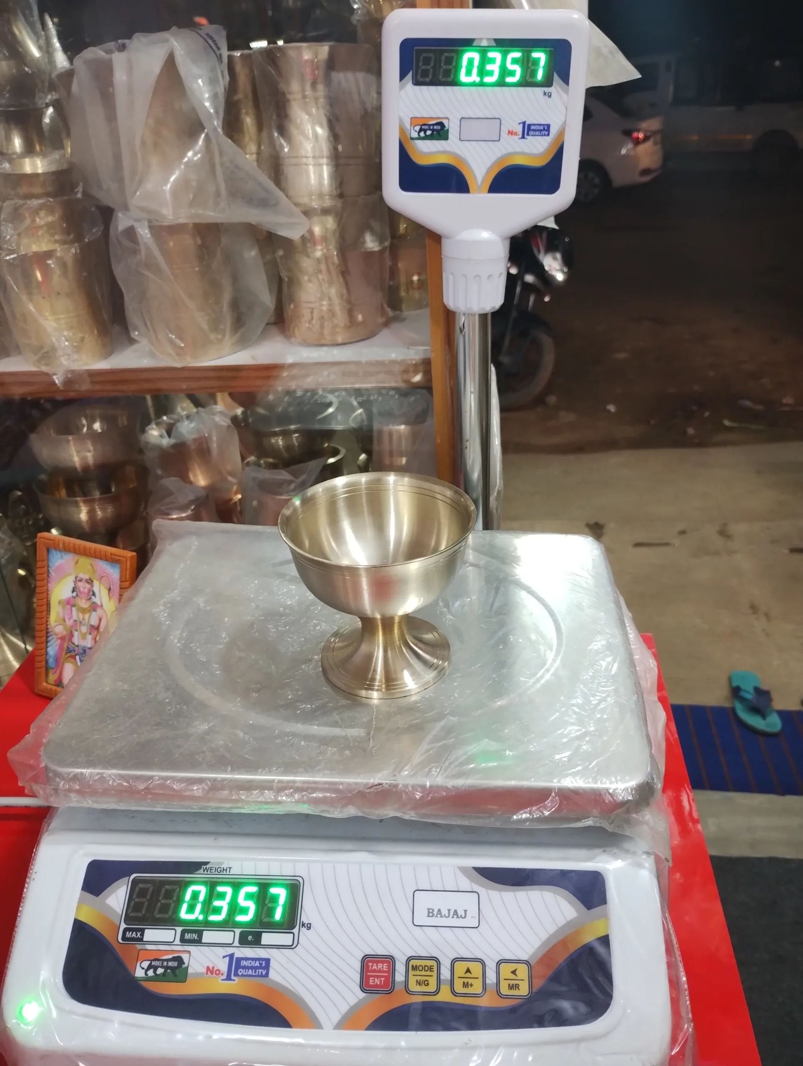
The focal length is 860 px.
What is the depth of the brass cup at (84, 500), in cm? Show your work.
Opposite edges: (41, 509), (145, 495)
Real size ≈ 11.8 cm
Size in the image = √((145 − 41)² + (509 − 495)²) = 105 px
Depth = focal length × real size / size in the image = 860 × 11.8 / 105 = 96.6 cm
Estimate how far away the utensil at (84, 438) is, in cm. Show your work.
Opposite edges: (31, 449), (136, 422)
Real size ≈ 11.7 cm
Size in the image = √((136 − 31)² + (449 − 422)²) = 108 px
Depth = focal length × real size / size in the image = 860 × 11.7 / 108 = 93.2 cm
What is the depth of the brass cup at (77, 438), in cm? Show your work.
Opposite edges: (31, 450), (136, 423)
Real size ≈ 11.6 cm
Size in the image = √((136 − 31)² + (450 − 423)²) = 108 px
Depth = focal length × real size / size in the image = 860 × 11.6 / 108 = 92.4 cm
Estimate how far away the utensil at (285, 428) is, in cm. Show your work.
Opposite edges: (237, 429), (333, 430)
Real size ≈ 10.5 cm
Size in the image = √((333 − 237)² + (430 − 429)²) = 96 px
Depth = focal length × real size / size in the image = 860 × 10.5 / 96 = 94.1 cm
